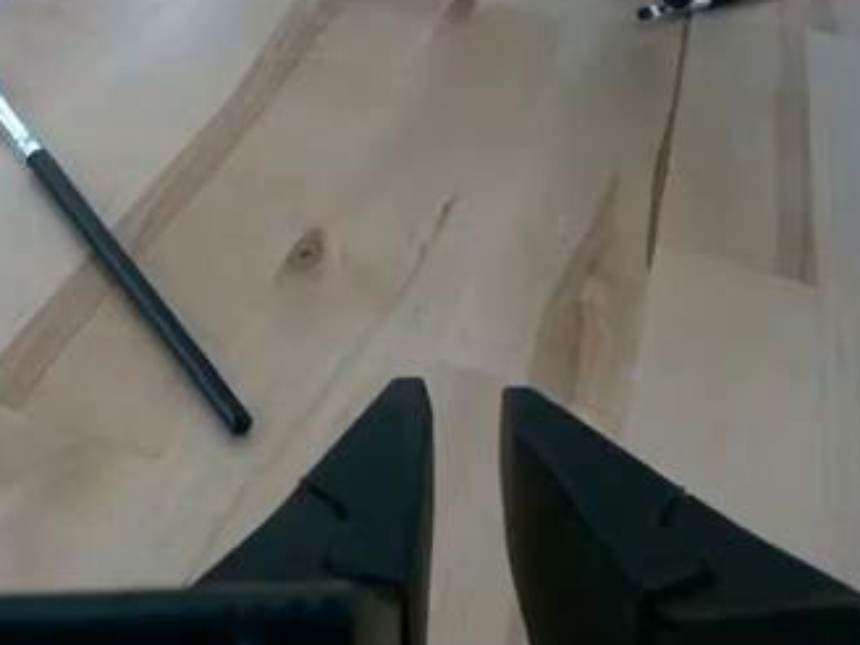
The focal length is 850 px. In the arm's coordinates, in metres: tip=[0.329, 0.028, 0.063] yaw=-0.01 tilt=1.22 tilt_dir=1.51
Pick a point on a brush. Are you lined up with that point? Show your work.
Brush: pixel (103, 253)
Where the gripper would land if lowered straight down: (411, 639)
Error right in the picture ≈ -0.074 m
Error up in the picture ≈ 0.085 m
Picture right, in the arm's axes = (cos(yaw), sin(yaw)) = (cos(-0.01), sin(-0.01)) = (1.000, -0.010)
Picture up, in the arm's axes = (-sin(yaw), cos(yaw)) = (0.010, 1.000)
Move = error right · picture right + error up · picture up = -0.074 · (1.000, -0.010) + 0.085 · (0.010, 1.000) = (-0.073, 0.086) m
Target = tip + move = (0.329, 0.028) + (-0.073, 0.086) = (0.256, 0.114) m
Distance to move = √((-0.073)² + 0.086²) = 0.113 m
Lined up (within 0.02 m)? 0.113 ≥ 0.02, so no
